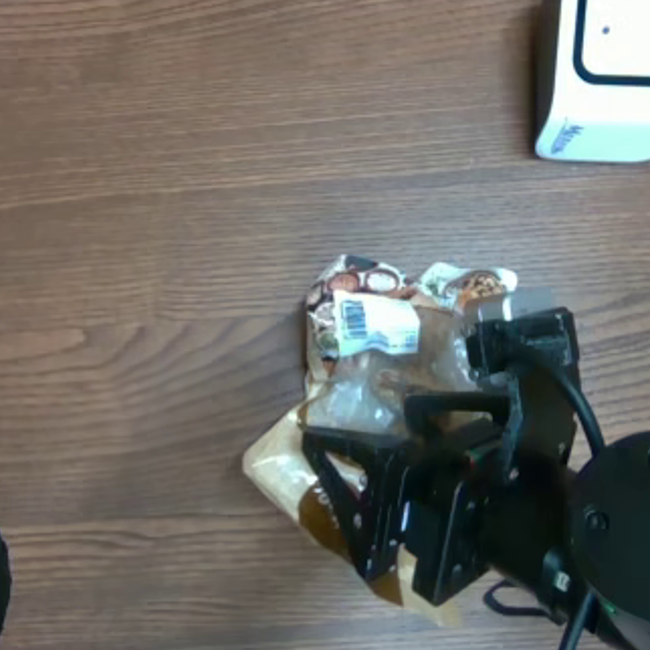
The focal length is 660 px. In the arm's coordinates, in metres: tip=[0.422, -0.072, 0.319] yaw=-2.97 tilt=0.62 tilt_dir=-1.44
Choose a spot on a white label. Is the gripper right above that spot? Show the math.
White label: at (378, 323)
Spot straight below the gripper: (327, 476)
Gap right in the image ≈ 0.029 m
Gap up in the image ≈ 0.085 m
Image right, in the arm's axes = (cos(yaw), sin(yaw)) = (cos(-2.97), sin(-2.97)) = (-0.985, -0.171)
Image up, in the arm's axes = (-sin(yaw), cos(yaw)) = (0.171, -0.985)
Move = gap right × image right + gap up × image up = 0.029 × (-0.985, -0.171) + 0.085 × (0.171, -0.985) = (-0.014, -0.089) m
Target = tip + move = (0.422, -0.072) + (-0.014, -0.089) = (0.408, -0.161) m
Distance to move = √((-0.014)² + (-0.089)²) = 0.090 m
Lined up (within 0.02 m)? 0.090 ≥ 0.02, so no
